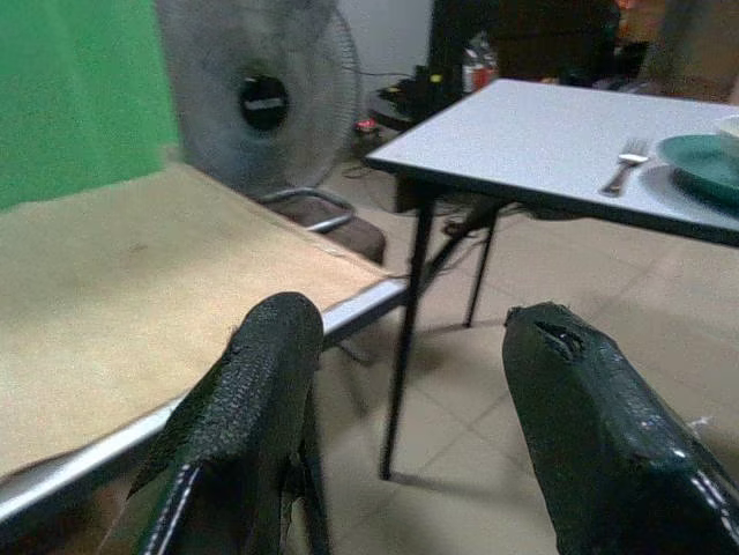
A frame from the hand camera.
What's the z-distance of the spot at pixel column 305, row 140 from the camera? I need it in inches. 37
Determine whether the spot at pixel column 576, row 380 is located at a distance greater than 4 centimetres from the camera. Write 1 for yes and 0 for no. 1
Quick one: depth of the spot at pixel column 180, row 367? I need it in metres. 0.29
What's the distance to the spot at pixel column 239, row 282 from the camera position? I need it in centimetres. 37
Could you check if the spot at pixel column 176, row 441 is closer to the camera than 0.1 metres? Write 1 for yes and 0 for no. 1
